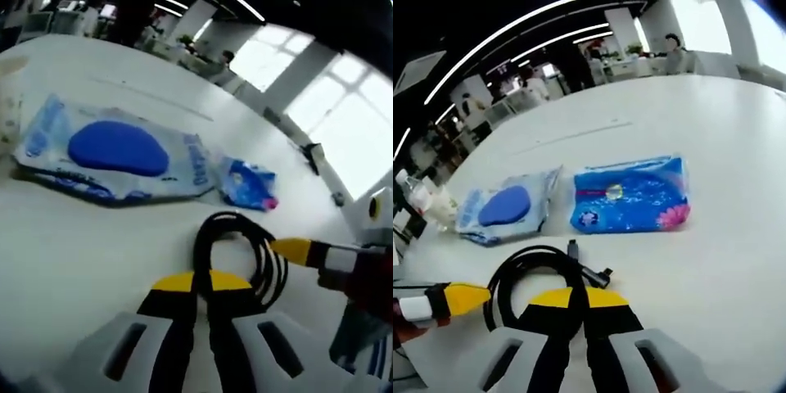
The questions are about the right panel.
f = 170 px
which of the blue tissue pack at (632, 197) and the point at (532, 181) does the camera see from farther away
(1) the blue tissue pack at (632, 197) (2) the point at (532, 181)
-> (2)
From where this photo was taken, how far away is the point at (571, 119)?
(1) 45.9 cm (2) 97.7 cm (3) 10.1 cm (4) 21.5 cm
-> (1)
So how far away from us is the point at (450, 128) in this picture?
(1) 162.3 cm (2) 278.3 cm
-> (2)
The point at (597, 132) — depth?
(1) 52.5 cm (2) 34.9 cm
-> (2)
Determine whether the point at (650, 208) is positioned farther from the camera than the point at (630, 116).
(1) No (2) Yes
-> (1)
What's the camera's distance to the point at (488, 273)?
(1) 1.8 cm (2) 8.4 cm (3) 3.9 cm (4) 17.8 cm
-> (4)
